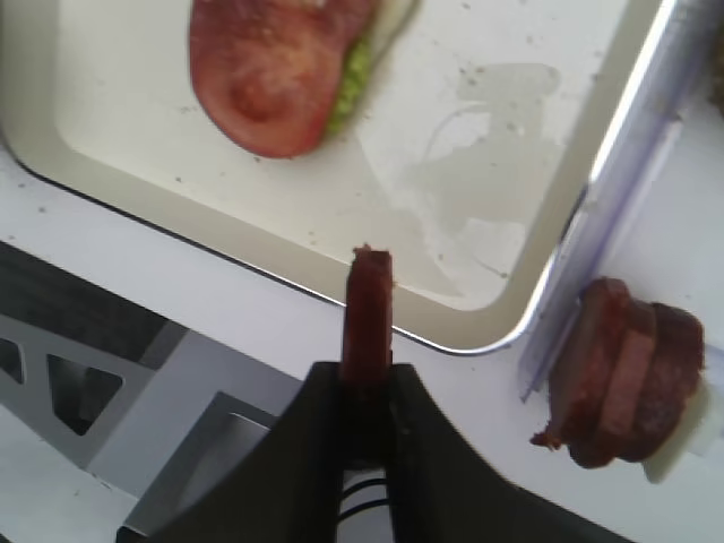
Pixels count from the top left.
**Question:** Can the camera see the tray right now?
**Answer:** Yes.

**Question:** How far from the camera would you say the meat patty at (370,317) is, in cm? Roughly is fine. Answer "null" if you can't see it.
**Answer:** Approximately 11 cm.

